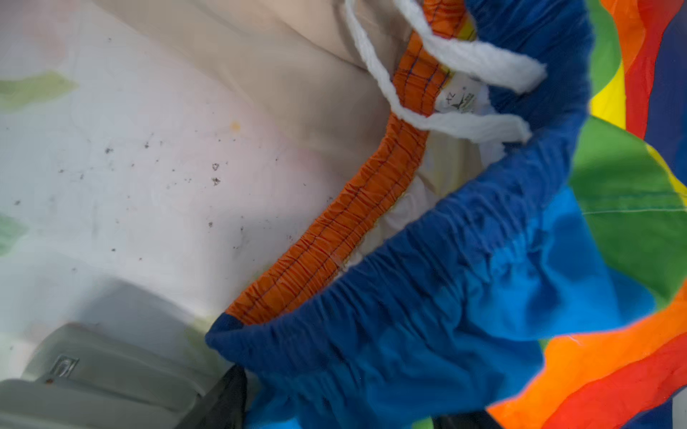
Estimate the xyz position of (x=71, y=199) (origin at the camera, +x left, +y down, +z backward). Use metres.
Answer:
(0.107, -0.013, -0.098)

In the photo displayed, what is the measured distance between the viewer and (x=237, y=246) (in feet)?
0.395

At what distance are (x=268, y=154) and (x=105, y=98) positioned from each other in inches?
2.63

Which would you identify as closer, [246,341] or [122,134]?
[246,341]

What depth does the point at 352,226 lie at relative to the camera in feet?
0.383

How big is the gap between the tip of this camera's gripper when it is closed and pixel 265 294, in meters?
0.041

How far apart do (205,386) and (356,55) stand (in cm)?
16.3

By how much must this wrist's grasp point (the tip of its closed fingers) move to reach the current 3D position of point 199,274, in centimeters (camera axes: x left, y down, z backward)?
(6.5, -3.2, -2.2)

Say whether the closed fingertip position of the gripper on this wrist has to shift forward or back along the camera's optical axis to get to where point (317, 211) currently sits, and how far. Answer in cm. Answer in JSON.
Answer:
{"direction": "forward", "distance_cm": 3.9}

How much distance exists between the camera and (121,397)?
9.1cm

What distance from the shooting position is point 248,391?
9.3 centimetres

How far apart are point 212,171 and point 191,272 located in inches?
1.81

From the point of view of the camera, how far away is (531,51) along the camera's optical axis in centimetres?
7.1

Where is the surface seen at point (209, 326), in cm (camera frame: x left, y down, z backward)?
(6.2, 4.4, -11.9)

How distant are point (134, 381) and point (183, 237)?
0.194 feet

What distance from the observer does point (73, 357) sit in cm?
9.4

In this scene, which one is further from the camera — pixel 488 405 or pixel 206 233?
pixel 206 233

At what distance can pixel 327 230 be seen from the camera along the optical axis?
0.382 ft

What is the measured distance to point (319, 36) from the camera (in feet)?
0.340

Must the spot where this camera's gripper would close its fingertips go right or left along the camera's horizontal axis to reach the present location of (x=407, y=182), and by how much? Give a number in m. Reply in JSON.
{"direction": "right", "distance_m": 0.035}

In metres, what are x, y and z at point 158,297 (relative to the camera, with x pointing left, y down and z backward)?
(0.082, 0.028, -0.111)

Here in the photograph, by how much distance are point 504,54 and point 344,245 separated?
85mm

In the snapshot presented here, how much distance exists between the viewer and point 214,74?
0.358 feet

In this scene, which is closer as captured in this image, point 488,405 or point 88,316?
point 488,405

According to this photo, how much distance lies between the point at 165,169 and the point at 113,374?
83mm
